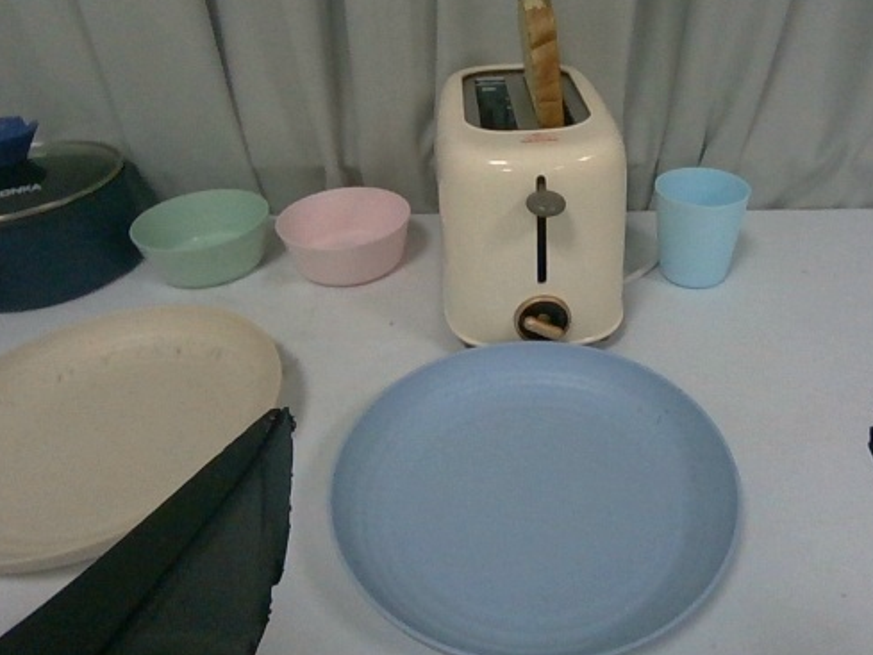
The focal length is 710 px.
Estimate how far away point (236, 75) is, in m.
0.652
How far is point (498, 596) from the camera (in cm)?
35.5
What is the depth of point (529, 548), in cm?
37.9
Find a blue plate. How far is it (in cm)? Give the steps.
Position in the image: (534, 500)
Opposite edges: (331, 505), (739, 505)
Size in the image = 739 - 331 = 408 px
Real size ~ 22.0 cm
Depth = focal length * real size / size in the image = 710 * 22.0 / 408 = 38.3 cm
